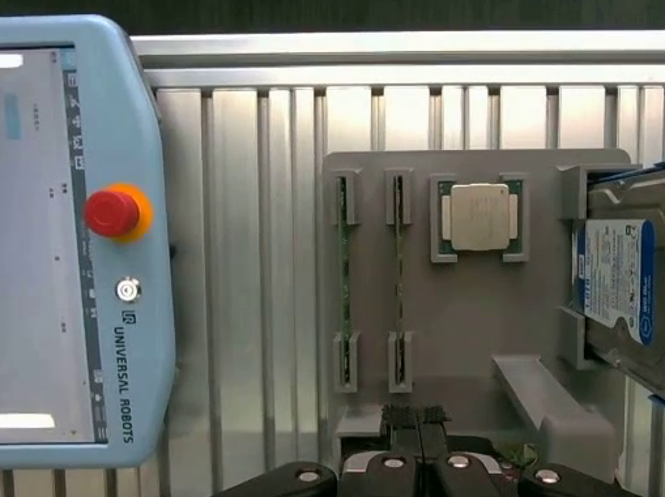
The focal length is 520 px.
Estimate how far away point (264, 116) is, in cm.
35.8
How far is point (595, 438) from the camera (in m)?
0.22
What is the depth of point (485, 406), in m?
0.36
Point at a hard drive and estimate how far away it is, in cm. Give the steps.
Location: (660, 286)
Edges: (661, 168), (661, 397)
Apparent size = 397 - 168 = 229 px
Physical size ≈ 10.1 cm
Distance from the camera = focal length * physical size / apparent size = 520 * 10.1 / 229 = 22.9 cm
